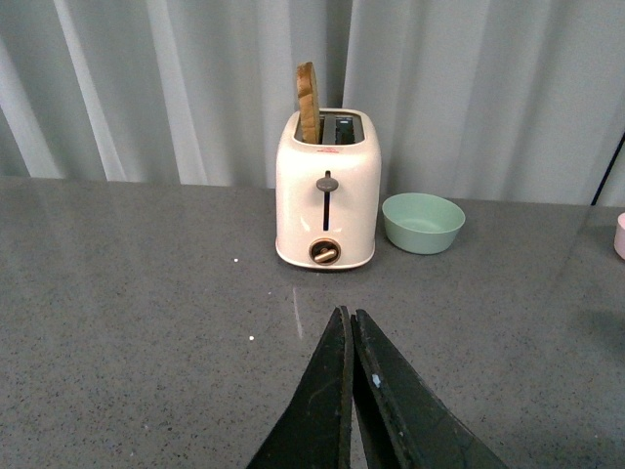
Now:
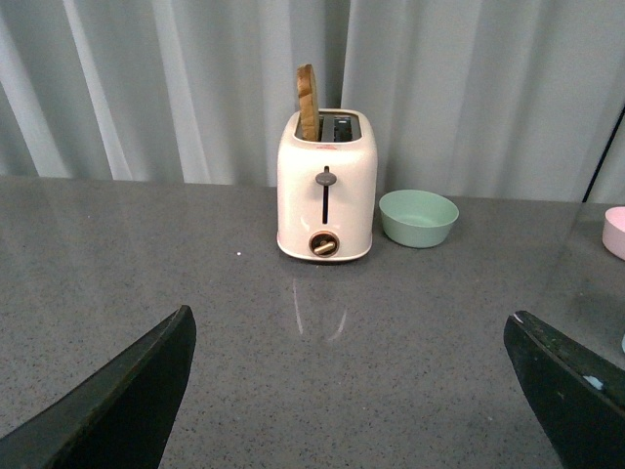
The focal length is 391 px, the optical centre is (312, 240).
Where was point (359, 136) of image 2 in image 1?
[362, 138]
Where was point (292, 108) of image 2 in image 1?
[292, 108]
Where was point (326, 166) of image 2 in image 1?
[327, 171]
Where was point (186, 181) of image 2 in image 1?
[182, 182]
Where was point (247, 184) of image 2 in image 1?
[245, 185]
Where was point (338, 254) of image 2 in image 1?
[339, 262]
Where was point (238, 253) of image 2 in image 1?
[235, 260]
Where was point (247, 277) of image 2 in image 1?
[244, 285]
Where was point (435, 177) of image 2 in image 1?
[439, 179]
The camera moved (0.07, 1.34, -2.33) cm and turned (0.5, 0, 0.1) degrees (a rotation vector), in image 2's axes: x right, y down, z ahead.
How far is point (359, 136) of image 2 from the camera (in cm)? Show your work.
Match in image 1: (362, 138)
Lens distortion: small
Corrected for the turn = (362, 138) rotated by (-0.5, 0, -0.1) degrees = (362, 142)
Disparity in y = 142 − 136 = 6 px, too small to triangulate
Estimated depth ≈ 52.6 cm
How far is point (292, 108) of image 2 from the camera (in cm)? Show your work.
Match in image 1: (292, 108)
Lens distortion: small
Corrected for the turn = (292, 108) rotated by (-0.5, 0, -0.1) degrees = (292, 112)
Disparity in y = 112 − 108 = 4 px, too small to triangulate
Estimated depth ≈ 66.1 cm
